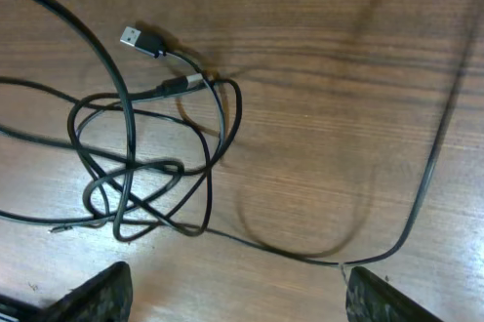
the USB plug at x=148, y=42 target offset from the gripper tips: 69 millimetres to the left; 56 millimetres up; 174 millimetres forward.
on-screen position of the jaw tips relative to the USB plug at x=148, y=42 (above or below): Below.
